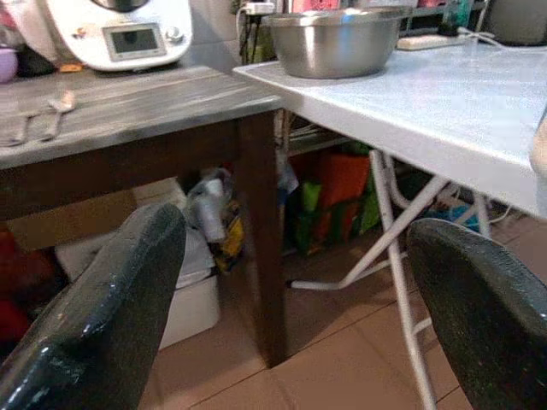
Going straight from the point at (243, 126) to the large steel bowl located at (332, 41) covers 22.6 centimeters.
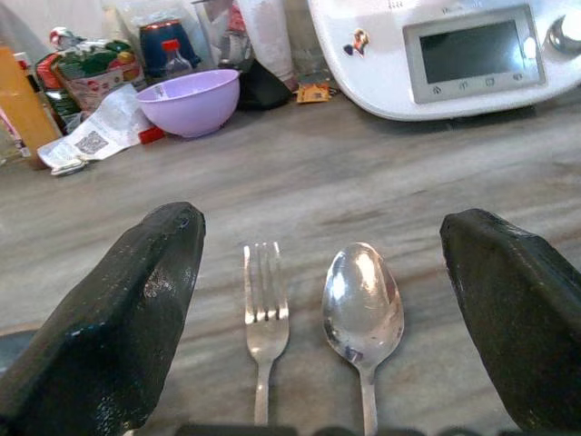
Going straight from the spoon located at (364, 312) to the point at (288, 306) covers 4.5 centimeters.
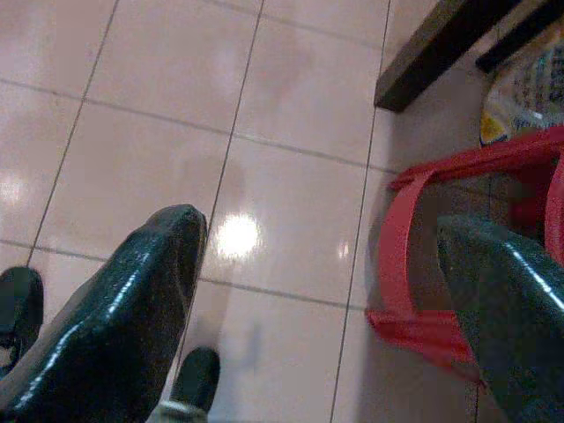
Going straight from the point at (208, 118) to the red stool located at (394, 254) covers 44.8 centimeters.
